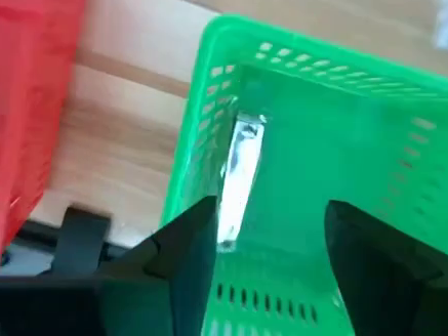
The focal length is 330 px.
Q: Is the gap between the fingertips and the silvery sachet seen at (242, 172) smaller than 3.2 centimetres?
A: No.
